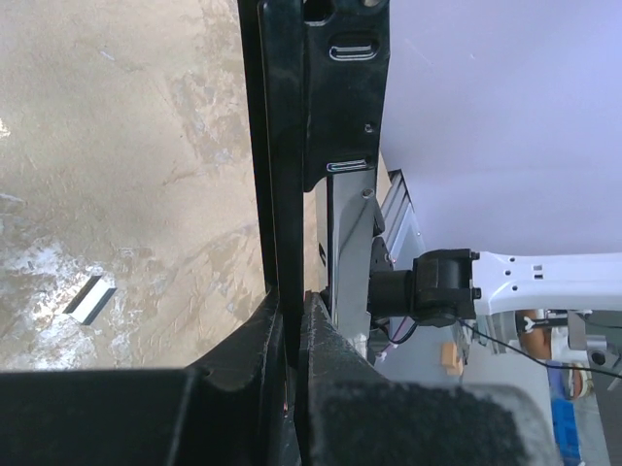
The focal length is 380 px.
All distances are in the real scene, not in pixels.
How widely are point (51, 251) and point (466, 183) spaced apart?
65.2cm

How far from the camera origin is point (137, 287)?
0.246 meters

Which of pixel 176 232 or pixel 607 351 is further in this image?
pixel 607 351

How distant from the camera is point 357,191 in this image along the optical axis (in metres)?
0.104

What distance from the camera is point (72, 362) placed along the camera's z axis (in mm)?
207

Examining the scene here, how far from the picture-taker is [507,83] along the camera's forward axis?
57.4 centimetres

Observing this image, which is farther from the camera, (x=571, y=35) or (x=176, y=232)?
(x=571, y=35)

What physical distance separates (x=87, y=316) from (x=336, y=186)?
190 millimetres

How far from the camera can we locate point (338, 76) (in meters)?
0.079

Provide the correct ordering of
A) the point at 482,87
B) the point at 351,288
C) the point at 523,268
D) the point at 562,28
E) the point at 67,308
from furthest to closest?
1. the point at 482,87
2. the point at 562,28
3. the point at 523,268
4. the point at 67,308
5. the point at 351,288

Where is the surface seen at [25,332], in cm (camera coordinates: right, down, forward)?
(-14.8, 4.9, 19.0)

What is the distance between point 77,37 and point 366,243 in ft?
0.759

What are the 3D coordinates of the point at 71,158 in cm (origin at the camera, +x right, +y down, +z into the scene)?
(-14.3, -4.5, 21.9)

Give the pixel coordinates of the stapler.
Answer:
(282, 146)

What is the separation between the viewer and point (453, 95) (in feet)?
2.003

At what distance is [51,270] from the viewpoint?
8.00 inches

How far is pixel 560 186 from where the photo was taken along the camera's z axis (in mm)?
637

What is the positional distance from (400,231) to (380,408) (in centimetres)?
67.1
